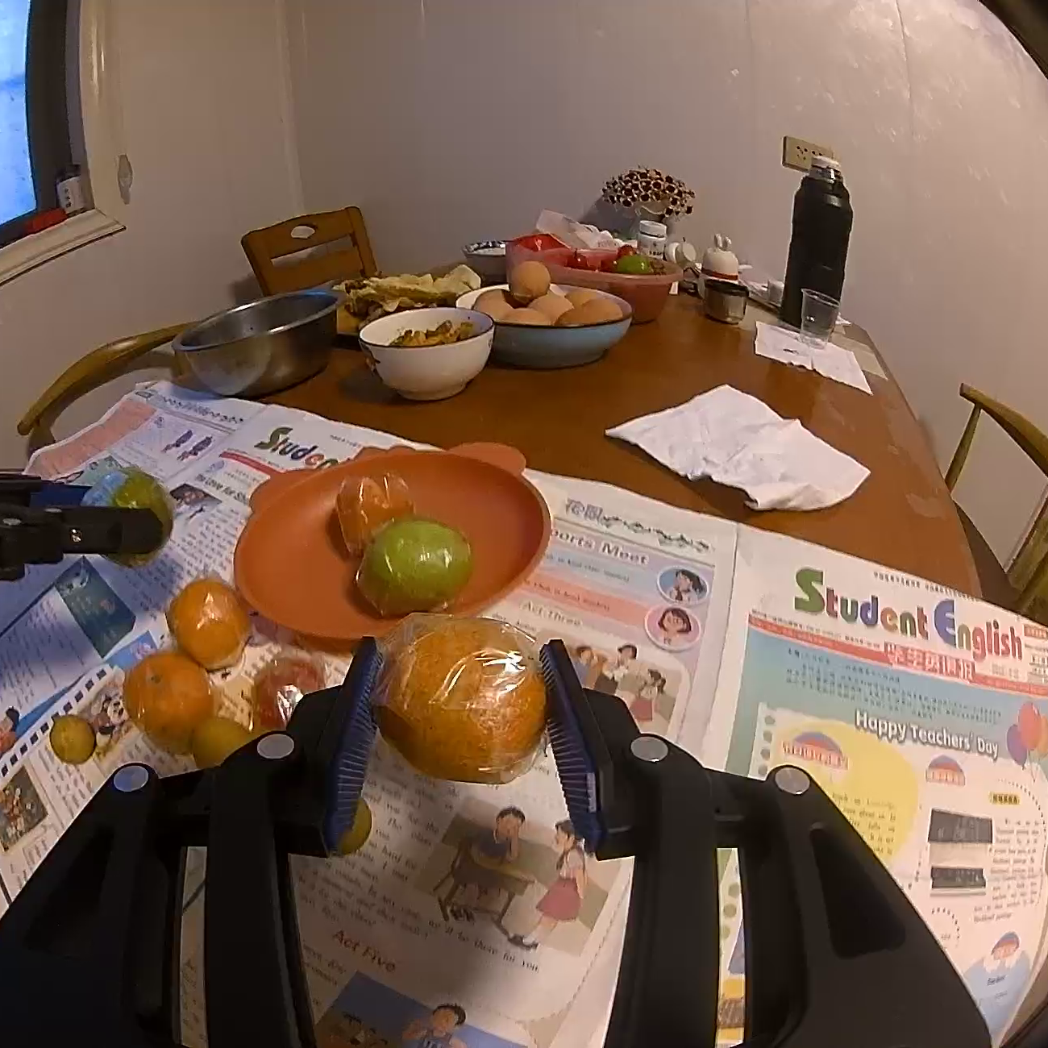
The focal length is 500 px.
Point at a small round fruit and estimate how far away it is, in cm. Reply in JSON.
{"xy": [218, 737], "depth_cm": 15.9}
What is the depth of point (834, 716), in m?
0.16
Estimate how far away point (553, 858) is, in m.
0.14
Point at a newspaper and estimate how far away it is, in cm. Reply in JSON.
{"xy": [648, 591], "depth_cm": 23.4}
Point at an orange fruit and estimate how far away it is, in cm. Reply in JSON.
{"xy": [168, 700], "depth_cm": 16.1}
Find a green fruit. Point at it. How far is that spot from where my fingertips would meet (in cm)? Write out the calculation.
Where the fingertips would meet: pixel (465, 668), depth ≈ 12.9 cm
Green fruit: pixel (415, 565), depth ≈ 20.6 cm
Forward = object depth - fingertip depth = 20.6 - 12.9 = 7.7 cm
Right of the fingertips ≈ -2.0 cm
Down from the fingertips ≈ -2.2 cm
Total distance = sqrt(forward^2 + right^2 + down^2) = sqrt(7.7^2 + (-2.0)^2 + (-2.2)^2) = 8.3 cm
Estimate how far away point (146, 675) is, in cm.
16.7
